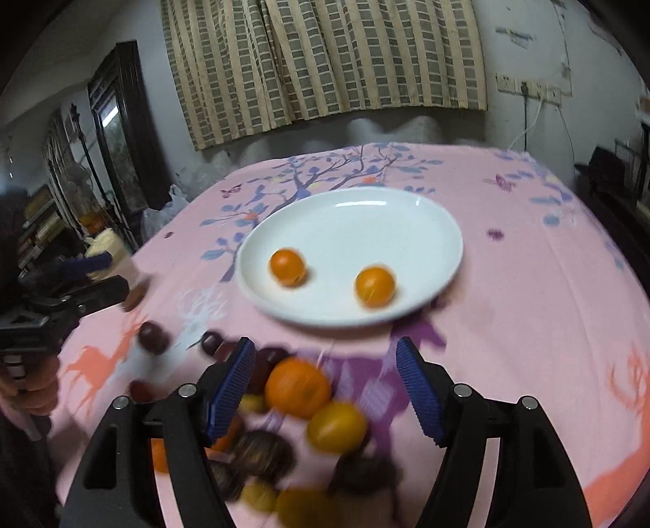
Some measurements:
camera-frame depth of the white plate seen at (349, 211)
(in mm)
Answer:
357 millimeters
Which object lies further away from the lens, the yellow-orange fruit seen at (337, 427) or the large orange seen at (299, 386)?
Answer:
the large orange
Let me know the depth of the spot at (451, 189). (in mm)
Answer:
375 millimeters
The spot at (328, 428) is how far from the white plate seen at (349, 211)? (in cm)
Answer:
29.5 centimeters
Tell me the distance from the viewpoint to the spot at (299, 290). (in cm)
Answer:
26.4 centimeters
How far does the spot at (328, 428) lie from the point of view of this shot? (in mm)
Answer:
129 millimeters
